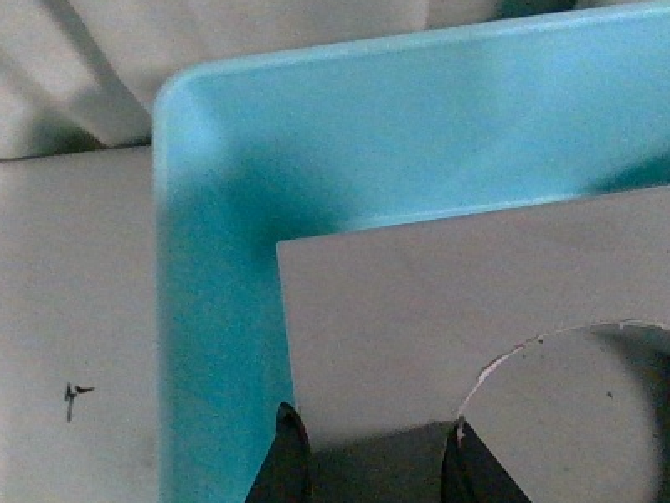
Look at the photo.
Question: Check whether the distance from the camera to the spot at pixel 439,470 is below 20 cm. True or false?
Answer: true

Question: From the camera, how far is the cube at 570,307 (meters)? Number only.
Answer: 0.10

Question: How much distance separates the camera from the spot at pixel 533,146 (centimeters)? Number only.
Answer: 25

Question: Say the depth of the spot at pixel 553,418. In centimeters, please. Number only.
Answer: 11

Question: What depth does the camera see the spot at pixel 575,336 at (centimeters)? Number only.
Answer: 11

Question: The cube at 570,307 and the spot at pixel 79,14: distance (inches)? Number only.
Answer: 7

